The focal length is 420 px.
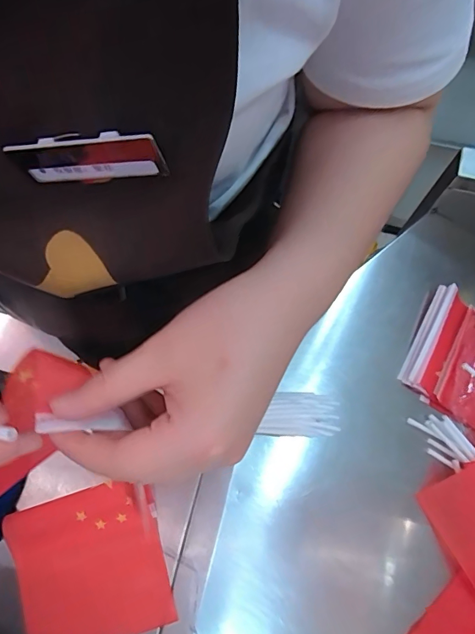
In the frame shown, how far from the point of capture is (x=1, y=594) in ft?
1.294

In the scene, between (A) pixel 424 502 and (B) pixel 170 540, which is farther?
(A) pixel 424 502

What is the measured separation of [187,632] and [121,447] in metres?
0.307

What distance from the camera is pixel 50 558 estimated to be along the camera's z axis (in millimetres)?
376

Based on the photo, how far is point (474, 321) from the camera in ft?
1.805

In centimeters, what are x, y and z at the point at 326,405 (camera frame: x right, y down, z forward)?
(9.0, 9.0, 42.8)

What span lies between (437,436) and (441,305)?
0.157 metres

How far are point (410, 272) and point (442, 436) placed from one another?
0.204 m

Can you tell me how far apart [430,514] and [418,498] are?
20 millimetres

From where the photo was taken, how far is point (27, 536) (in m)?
0.379

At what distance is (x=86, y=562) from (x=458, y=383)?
1.484 feet

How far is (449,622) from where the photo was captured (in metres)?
0.434

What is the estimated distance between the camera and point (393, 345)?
51.8 cm

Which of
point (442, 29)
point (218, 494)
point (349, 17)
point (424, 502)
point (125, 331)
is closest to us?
point (349, 17)

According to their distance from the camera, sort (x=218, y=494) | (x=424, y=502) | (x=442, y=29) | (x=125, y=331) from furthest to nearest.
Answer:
(x=424, y=502) → (x=218, y=494) → (x=125, y=331) → (x=442, y=29)

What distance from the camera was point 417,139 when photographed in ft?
0.912

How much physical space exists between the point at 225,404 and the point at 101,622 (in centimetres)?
33.7

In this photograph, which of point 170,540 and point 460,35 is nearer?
point 460,35

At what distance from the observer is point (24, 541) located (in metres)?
0.378

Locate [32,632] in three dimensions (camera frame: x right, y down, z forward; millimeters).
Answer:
(-187, 287, 365)

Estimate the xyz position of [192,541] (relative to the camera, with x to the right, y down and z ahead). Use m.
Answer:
(-0.044, 0.216, 0.394)

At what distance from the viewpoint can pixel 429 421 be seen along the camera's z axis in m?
0.486

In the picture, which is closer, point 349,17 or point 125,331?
point 349,17
